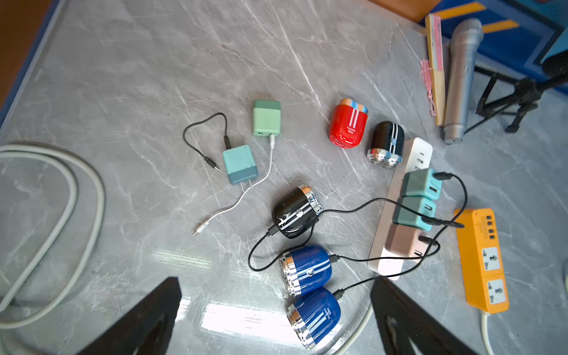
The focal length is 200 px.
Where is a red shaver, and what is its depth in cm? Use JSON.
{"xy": [347, 126], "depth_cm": 31.0}
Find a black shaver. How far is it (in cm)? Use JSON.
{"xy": [296, 216], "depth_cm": 27.7}
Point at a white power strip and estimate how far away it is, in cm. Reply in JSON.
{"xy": [418, 151], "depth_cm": 33.9}
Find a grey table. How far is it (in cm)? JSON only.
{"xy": [122, 92], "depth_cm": 28.1}
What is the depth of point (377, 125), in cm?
33.4
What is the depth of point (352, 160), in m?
0.34
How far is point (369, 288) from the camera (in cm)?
32.1
